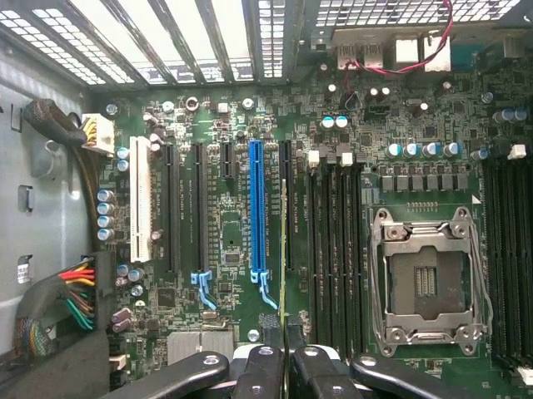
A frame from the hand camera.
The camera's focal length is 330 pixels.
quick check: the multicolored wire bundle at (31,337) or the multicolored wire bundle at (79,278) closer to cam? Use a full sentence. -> When the multicolored wire bundle at (31,337) and the multicolored wire bundle at (79,278) are compared by distance to the camera, the closer is the multicolored wire bundle at (31,337).
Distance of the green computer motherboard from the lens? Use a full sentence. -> The range from the camera to the green computer motherboard is 23.4 centimeters.
